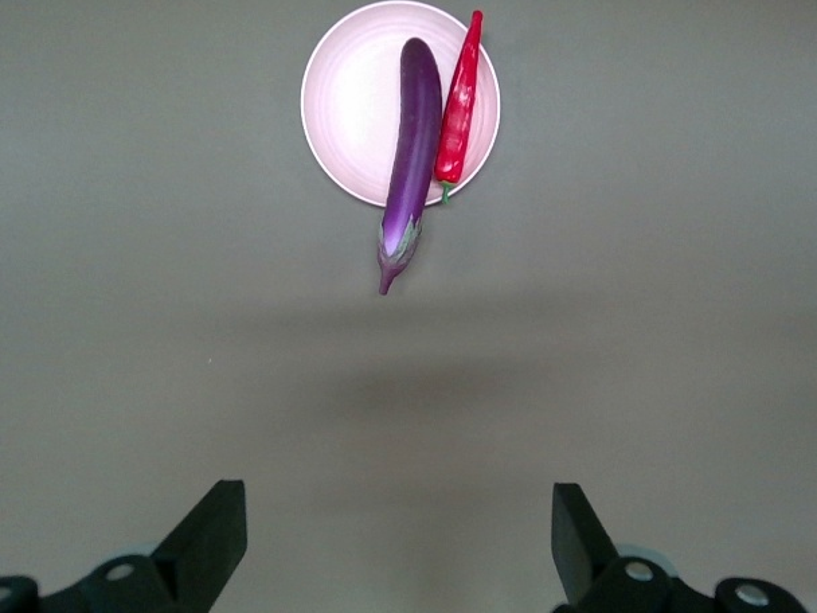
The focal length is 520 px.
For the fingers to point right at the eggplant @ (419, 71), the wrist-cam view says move up.
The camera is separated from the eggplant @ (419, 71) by 19.0 inches.
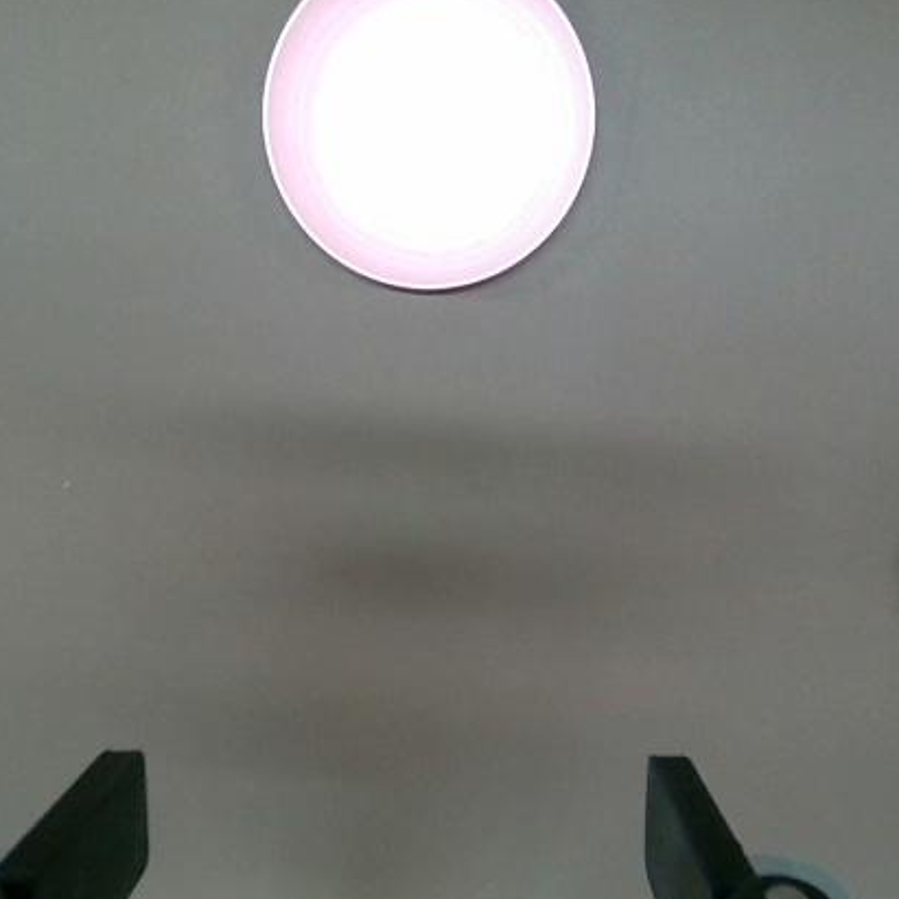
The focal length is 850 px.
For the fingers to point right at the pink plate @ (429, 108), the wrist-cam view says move up.
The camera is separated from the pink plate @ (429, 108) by 20.4 inches.
